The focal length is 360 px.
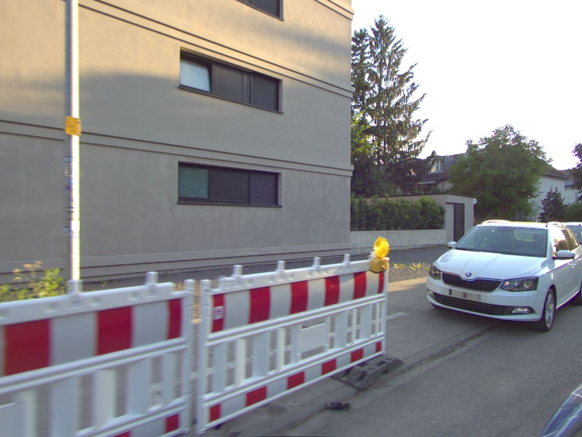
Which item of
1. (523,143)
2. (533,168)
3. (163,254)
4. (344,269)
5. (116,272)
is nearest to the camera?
(116,272)

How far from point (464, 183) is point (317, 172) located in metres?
23.6

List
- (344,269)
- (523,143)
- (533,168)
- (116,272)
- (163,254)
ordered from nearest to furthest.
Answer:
(116,272) → (163,254) → (344,269) → (533,168) → (523,143)

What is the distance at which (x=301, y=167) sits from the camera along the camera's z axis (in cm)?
1200

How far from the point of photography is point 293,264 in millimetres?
11132

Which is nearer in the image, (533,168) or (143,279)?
(143,279)

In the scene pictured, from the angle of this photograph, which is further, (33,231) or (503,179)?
(503,179)

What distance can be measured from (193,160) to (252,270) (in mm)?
3260

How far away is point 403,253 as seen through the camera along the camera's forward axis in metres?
14.6

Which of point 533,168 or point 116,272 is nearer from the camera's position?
point 116,272

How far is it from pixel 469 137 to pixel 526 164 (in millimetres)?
4903

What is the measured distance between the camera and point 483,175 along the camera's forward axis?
93.9 feet

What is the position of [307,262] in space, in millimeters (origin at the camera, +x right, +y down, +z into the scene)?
(525, 1356, 11548)

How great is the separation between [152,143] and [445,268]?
282 inches

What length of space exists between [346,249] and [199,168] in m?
6.23

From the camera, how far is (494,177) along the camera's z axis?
28716 millimetres

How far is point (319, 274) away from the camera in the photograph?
942 centimetres

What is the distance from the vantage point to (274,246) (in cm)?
1123

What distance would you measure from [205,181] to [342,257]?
5.59 metres

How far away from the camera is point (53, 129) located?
24.8ft

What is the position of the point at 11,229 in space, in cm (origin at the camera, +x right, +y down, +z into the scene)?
(-554, 20, 719)

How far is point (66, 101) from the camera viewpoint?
168 inches

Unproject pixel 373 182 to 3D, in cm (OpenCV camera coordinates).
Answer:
(652, -272, 2858)
